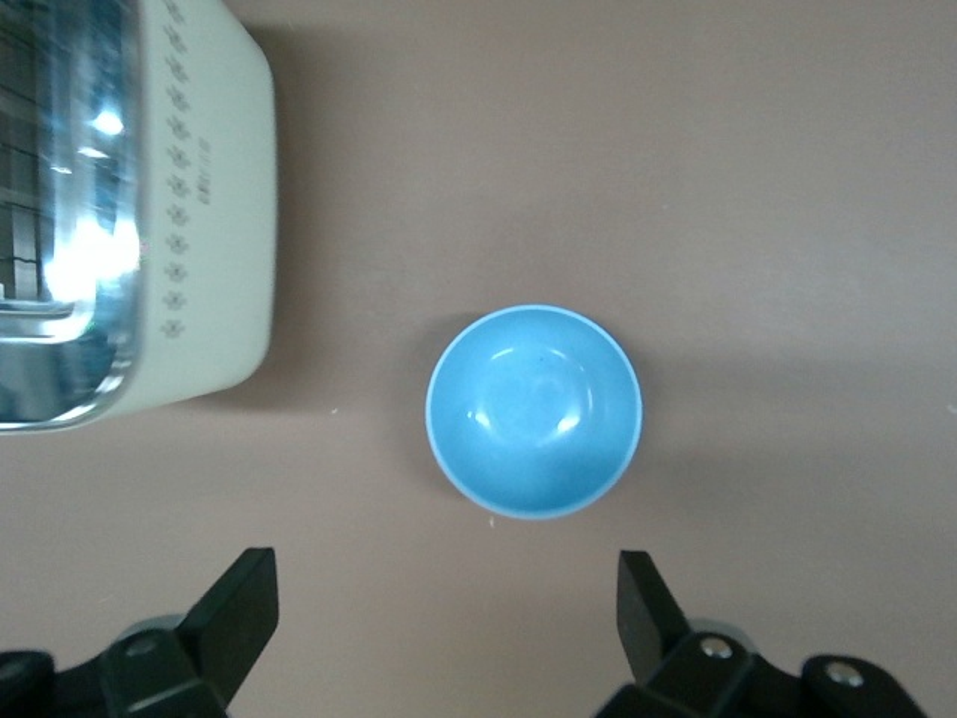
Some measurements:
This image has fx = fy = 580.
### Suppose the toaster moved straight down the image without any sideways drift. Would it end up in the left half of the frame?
yes

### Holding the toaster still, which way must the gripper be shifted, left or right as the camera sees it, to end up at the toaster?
left

